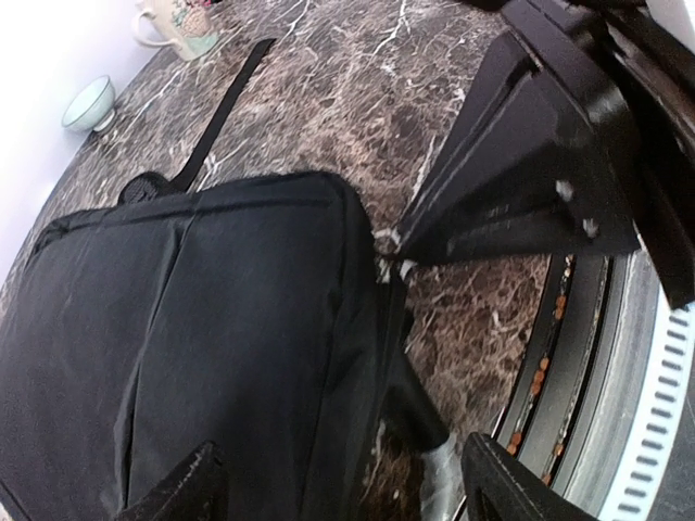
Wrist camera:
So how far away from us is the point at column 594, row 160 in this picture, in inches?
From the lens, the point at column 594, row 160 is about 2.4in away.
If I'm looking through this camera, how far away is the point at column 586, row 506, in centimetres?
The estimated depth of the point at column 586, row 506 from the camera is 15.8cm.
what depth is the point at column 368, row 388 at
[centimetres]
In camera coordinates, the point at column 368, row 388 has a depth of 13.9cm.
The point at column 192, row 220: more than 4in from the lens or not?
Yes.
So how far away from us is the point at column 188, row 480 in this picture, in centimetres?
The depth of the point at column 188, row 480 is 7.1cm.
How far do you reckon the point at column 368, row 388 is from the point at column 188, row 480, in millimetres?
Taking depth into account, the point at column 368, row 388 and the point at column 188, row 480 are 83mm apart.
